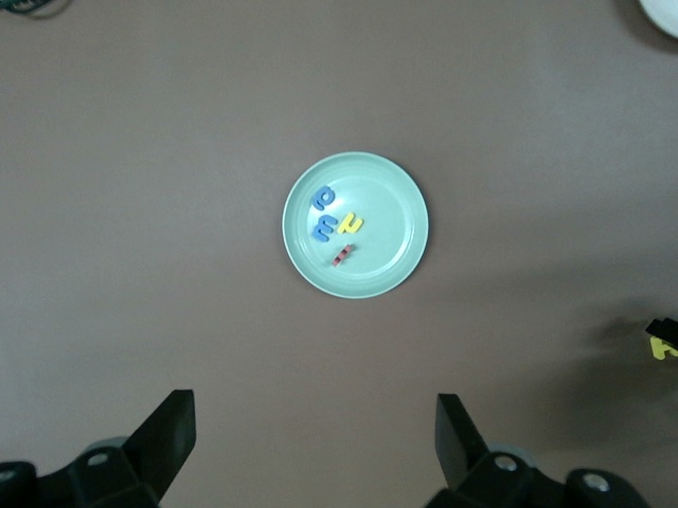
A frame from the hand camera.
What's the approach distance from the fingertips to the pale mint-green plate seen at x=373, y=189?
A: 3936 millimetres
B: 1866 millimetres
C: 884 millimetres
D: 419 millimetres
D
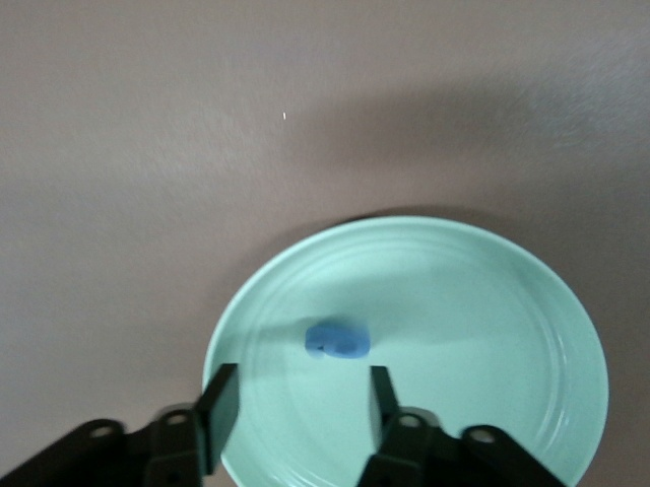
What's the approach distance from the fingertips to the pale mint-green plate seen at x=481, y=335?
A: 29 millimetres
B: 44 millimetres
B
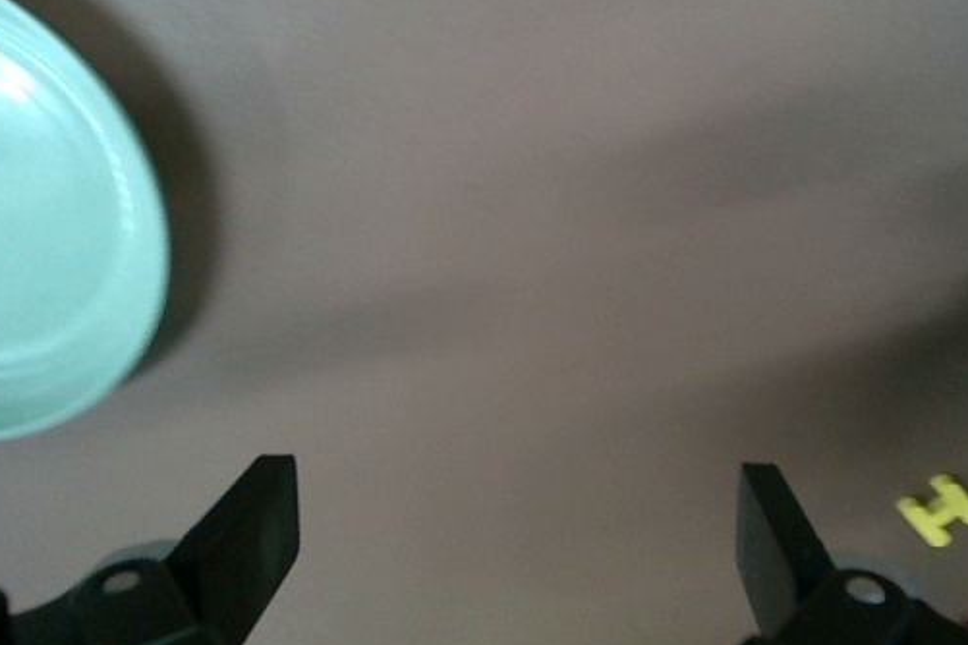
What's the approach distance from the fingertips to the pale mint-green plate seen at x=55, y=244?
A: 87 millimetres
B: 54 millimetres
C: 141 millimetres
C
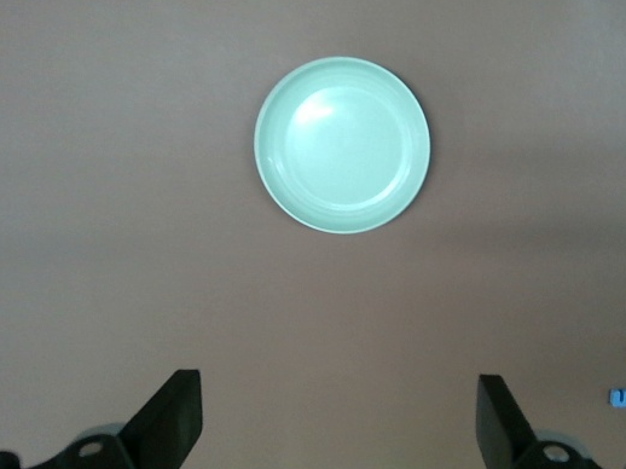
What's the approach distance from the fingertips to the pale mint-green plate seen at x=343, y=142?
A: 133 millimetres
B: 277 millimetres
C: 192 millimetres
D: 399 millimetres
D
